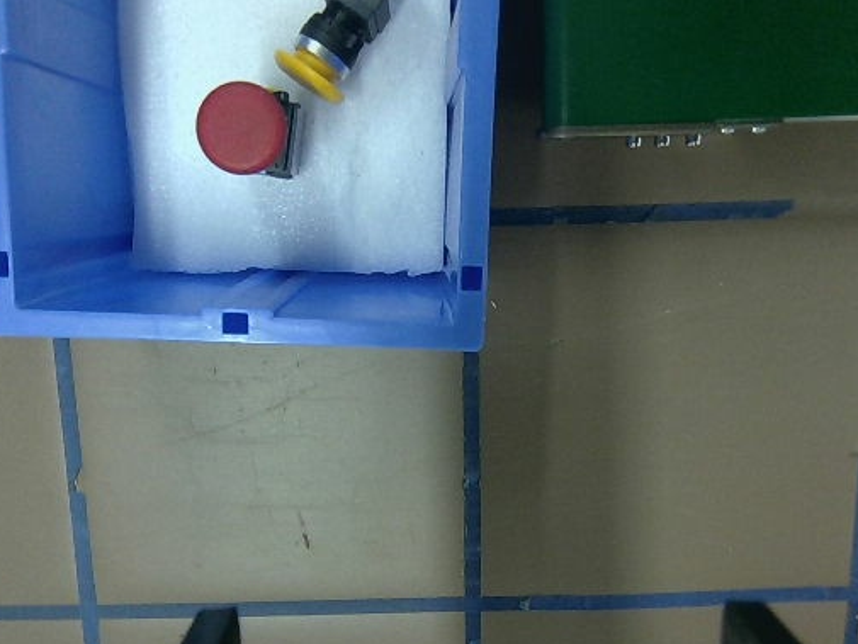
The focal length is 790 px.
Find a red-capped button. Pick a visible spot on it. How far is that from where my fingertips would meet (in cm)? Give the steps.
Where the fingertips would meet: pixel (475, 625), depth: about 16.0 cm
Red-capped button: pixel (242, 118), depth: about 33.1 cm
Ahead = object depth - fingertip depth = 33.1 - 16.0 = 17.1 cm
Right of the fingertips: about -8.5 cm
Down from the fingertips: about -15.2 cm
Total distance = sqrt(ahead^2 + right^2 + down^2) = sqrt(17.1^2 + (-8.5)^2 + (-15.2)^2) = 24.4 cm
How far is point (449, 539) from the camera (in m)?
0.485
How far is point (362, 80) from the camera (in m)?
0.403
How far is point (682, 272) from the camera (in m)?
0.454
